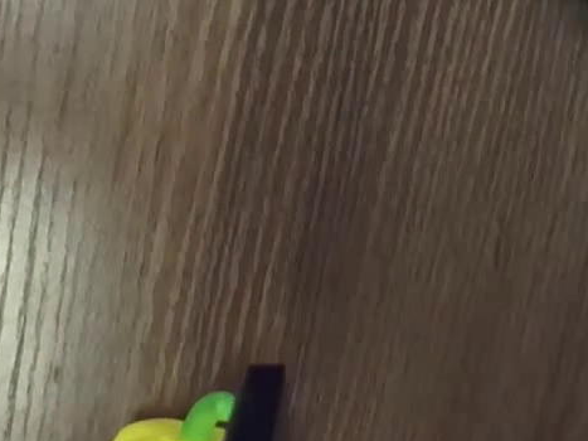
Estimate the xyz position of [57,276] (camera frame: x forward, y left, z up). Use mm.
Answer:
(260, 64, -16)

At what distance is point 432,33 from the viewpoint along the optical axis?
26.2 centimetres

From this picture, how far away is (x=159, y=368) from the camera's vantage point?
26.3 centimetres

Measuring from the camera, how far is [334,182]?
26.3cm

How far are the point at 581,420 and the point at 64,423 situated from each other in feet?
0.496

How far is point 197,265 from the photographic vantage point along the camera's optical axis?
26.2 cm

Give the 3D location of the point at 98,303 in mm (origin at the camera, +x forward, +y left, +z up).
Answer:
(261, 53, -23)

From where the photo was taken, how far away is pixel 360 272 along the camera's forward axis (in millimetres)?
264

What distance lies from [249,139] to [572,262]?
10.1 cm

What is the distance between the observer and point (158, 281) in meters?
0.261

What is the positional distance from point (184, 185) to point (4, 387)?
74 millimetres

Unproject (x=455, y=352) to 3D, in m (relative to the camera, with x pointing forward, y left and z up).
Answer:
(0.267, -0.048, -0.039)

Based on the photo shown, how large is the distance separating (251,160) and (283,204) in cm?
1.5

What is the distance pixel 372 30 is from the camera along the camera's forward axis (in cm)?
26.1

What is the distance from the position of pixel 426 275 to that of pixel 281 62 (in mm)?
72

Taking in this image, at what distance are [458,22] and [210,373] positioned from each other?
0.122 m

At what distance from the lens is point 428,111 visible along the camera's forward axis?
10.36 inches

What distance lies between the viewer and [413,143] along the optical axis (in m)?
0.263
